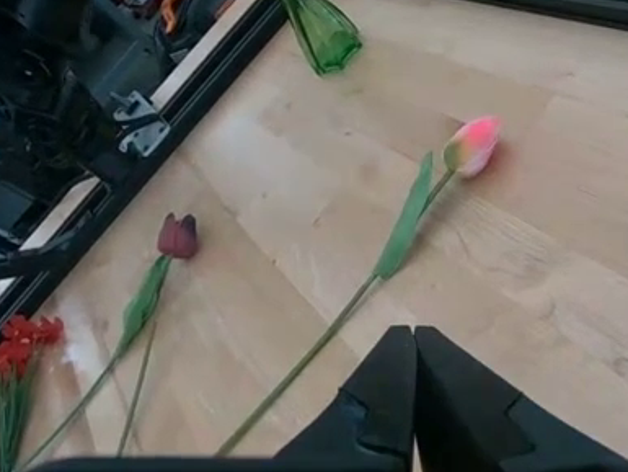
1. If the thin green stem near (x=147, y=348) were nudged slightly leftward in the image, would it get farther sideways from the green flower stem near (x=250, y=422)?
yes
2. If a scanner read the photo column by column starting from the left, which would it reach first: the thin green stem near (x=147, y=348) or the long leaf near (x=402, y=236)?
the thin green stem
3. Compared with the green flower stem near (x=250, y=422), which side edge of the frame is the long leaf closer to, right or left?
right
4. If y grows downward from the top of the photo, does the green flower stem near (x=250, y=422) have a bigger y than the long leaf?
yes
